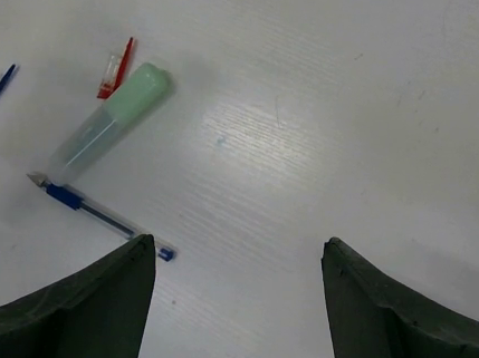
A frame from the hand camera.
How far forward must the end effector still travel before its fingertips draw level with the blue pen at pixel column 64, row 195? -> 12.8 centimetres
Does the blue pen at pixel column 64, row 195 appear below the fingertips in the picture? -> no
